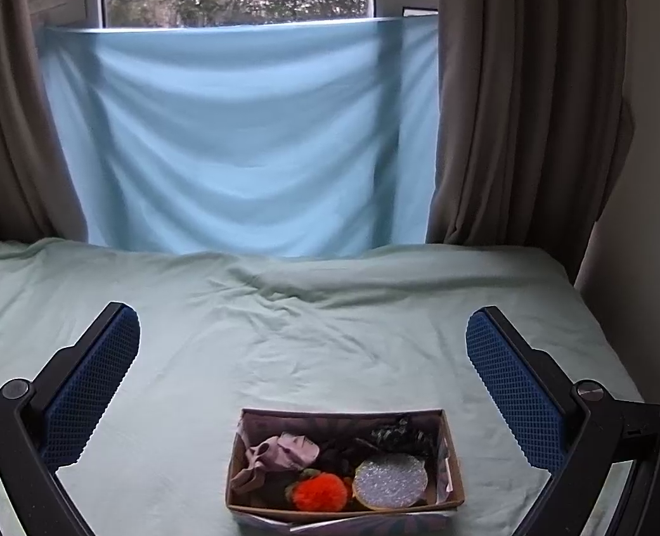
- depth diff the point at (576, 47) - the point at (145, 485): 0.243 metres
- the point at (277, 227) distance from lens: 1.268 metres
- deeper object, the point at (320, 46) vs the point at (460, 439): the point at (320, 46)
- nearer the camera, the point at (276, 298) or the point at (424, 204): the point at (276, 298)
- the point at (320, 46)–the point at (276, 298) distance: 0.683 metres
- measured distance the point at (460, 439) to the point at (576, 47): 0.982 metres
